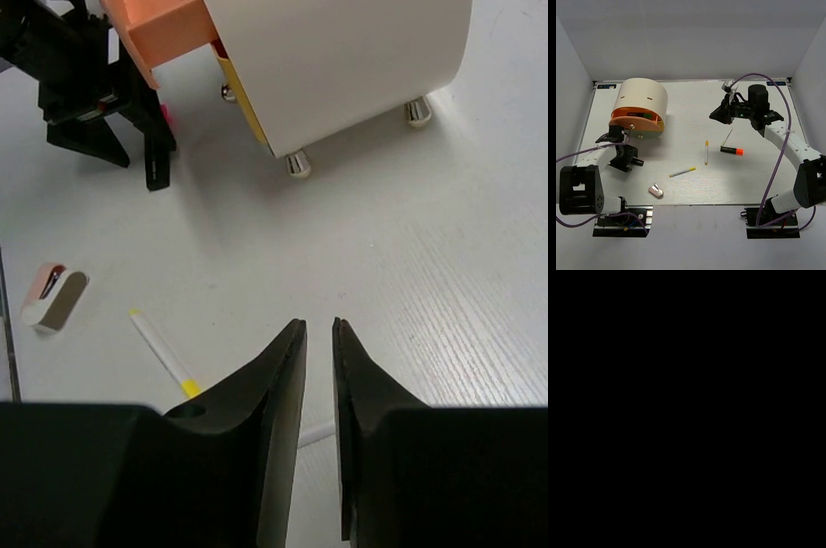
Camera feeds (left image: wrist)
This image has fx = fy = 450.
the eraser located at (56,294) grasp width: 42 millimetres
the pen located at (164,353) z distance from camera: 396 millimetres
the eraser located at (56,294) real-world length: 62 millimetres
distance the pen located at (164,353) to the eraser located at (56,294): 121 millimetres
